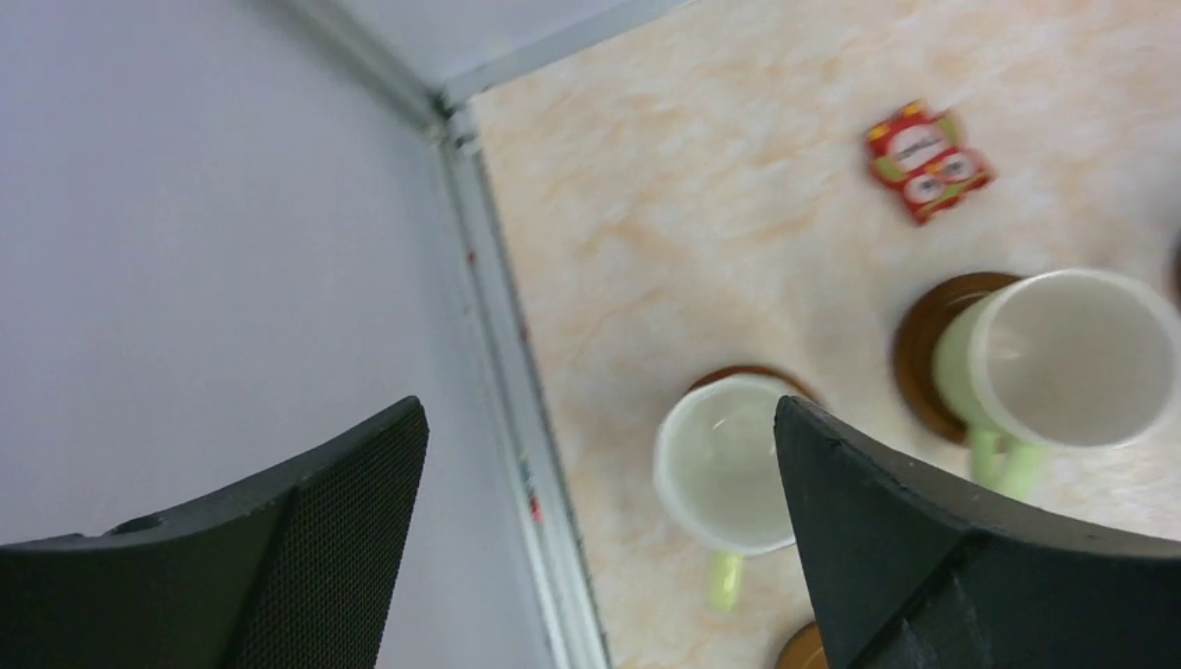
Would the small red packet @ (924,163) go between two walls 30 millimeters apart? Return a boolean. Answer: False
